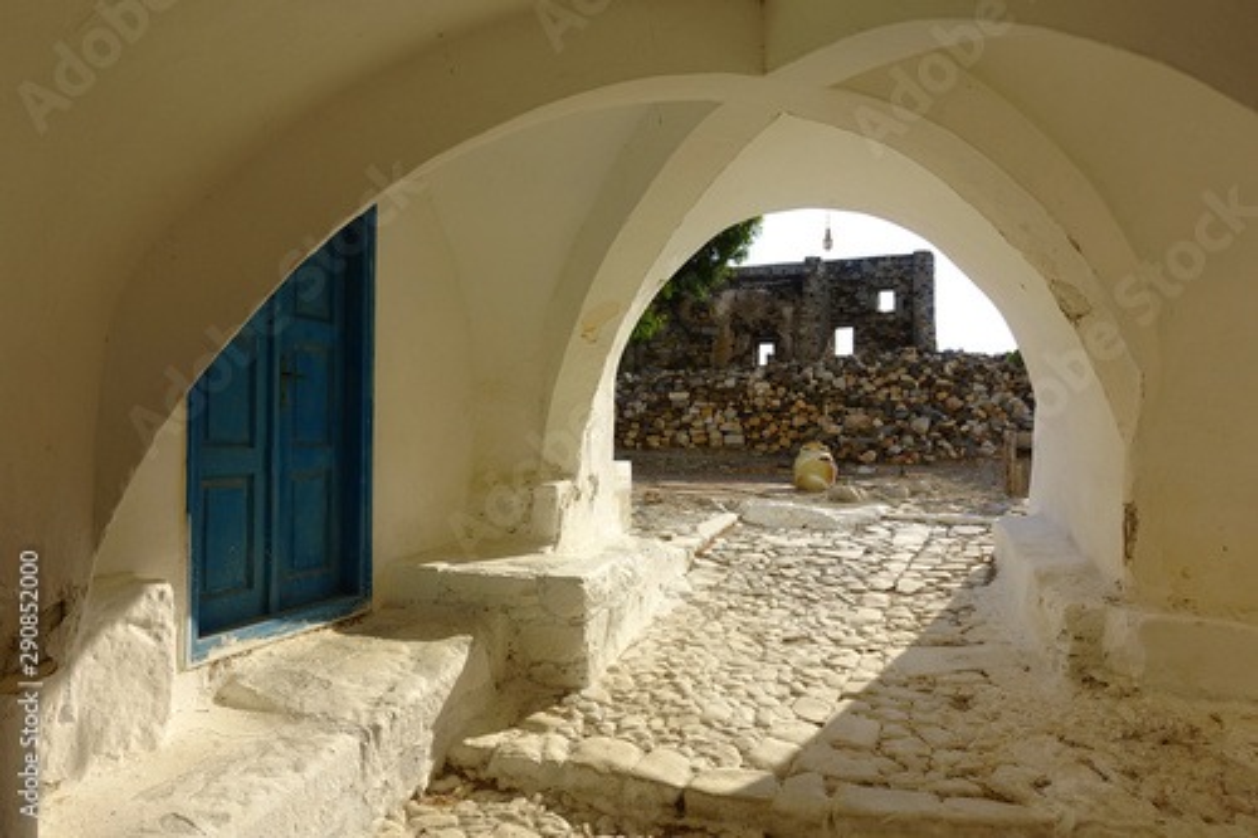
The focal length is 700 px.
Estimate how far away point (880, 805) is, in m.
2.322
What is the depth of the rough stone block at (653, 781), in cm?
254.3
